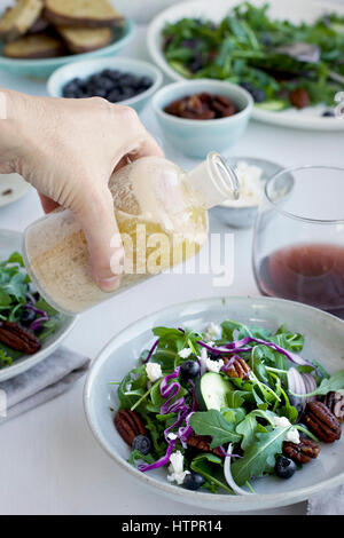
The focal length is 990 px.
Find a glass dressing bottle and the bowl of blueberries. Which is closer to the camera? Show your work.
Glass dressing bottle: pixel (142, 230), depth ≈ 63.4 cm
Bowl of blueberries: pixel (107, 81), depth ≈ 99.8 cm
Compare the depths: 63.4 < 99.8
Closer: glass dressing bottle
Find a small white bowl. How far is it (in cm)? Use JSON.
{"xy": [99, 66], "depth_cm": 103.5}
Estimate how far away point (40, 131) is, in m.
0.641
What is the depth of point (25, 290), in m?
0.758
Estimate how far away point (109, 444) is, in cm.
63.7
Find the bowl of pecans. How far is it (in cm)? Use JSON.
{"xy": [202, 115], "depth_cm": 91.6}
